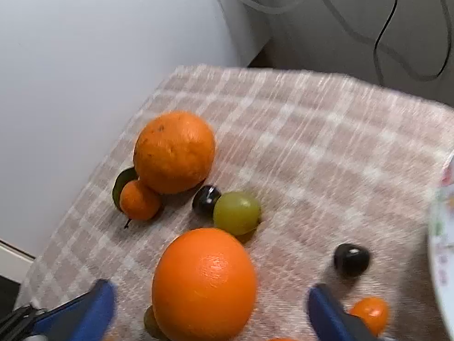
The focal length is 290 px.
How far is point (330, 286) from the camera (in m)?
0.160
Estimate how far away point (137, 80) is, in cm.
37.1
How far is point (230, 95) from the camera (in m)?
0.289
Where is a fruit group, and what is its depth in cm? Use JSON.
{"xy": [205, 281], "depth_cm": 14.3}
